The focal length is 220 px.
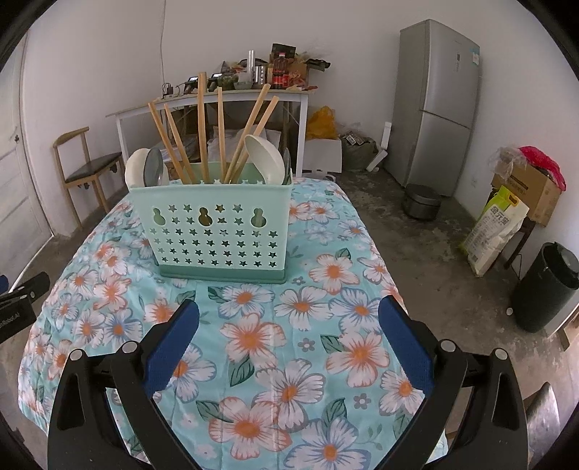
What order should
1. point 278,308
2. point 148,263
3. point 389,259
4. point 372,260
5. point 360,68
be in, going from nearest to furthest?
1. point 278,308
2. point 148,263
3. point 372,260
4. point 389,259
5. point 360,68

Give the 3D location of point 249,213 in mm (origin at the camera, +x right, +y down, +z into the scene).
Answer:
(-39, -26, 225)

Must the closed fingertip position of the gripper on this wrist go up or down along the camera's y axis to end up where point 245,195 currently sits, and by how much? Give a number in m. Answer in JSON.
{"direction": "up", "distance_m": 0.079}

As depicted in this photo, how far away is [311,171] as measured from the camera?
176.4cm

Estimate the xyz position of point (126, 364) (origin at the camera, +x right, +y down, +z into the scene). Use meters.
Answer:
(-0.054, 0.042, 0.051)

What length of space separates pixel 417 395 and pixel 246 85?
1.42m

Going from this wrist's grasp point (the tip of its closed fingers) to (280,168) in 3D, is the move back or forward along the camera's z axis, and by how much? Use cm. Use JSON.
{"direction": "forward", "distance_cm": 6.6}

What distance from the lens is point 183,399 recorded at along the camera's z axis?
0.510ft

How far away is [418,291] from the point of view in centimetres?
90.0

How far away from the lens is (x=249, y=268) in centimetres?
28.0

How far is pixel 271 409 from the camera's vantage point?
0.16 meters

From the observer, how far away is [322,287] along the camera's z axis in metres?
0.28

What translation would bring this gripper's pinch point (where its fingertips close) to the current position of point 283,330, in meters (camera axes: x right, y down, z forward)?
(-0.005, 0.064, 0.103)

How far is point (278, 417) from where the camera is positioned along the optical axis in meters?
0.15

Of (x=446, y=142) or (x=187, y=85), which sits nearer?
(x=187, y=85)

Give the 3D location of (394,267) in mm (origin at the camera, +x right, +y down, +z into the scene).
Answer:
(542, 145, 1023)

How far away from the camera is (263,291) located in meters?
0.27

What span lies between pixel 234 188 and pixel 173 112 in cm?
186.5

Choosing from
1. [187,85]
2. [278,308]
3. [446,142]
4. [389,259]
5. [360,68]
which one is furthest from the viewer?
[360,68]

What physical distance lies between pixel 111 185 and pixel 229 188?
2.03 meters

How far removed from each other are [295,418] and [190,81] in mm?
1771

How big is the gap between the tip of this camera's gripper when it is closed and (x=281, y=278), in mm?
164

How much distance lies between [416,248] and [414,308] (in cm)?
44.7

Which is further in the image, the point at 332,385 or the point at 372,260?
the point at 372,260

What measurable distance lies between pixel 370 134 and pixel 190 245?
224.3 centimetres

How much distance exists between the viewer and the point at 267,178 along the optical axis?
0.22 m
